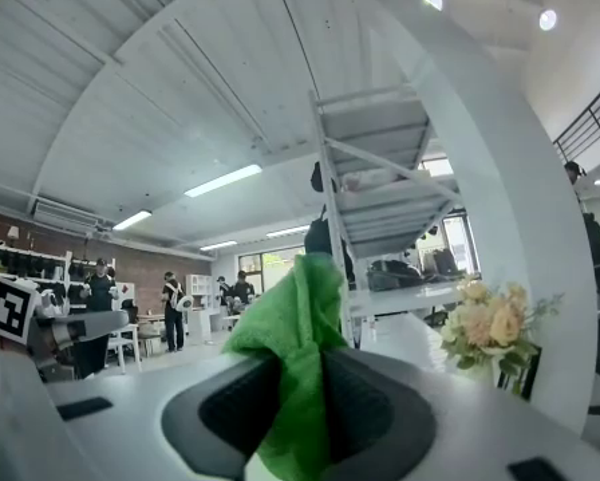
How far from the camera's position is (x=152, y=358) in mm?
2912

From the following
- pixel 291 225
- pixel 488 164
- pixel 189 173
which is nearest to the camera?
pixel 488 164

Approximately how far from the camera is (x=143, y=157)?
2180mm

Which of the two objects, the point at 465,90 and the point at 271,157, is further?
the point at 271,157

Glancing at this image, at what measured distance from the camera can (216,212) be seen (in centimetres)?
402.4

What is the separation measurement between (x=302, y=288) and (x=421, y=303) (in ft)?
2.06

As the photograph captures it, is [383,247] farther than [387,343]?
Yes

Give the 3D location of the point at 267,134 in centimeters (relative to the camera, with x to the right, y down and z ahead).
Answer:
(-40.0, -127.2, 224.9)

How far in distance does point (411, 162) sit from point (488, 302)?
1.31 m

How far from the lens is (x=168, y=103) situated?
158.0 cm

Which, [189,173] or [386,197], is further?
[189,173]

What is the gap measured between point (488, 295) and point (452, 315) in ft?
0.23

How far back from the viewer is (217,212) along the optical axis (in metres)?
4.03

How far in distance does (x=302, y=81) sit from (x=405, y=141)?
1.23 m

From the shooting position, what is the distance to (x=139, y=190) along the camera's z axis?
2833mm

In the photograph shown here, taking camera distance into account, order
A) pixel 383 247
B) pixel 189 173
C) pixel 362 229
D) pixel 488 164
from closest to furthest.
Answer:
pixel 488 164 < pixel 362 229 < pixel 383 247 < pixel 189 173

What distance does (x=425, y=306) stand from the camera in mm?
563

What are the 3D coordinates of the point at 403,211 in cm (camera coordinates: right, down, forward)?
(53.9, -15.6, 96.5)

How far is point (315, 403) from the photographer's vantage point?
0.09 m

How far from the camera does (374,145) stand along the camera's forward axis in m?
1.07

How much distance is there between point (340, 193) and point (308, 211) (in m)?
3.70

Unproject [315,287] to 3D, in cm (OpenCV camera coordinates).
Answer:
(0.9, 2.6, 11.1)

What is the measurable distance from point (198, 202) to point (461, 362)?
407.8 cm
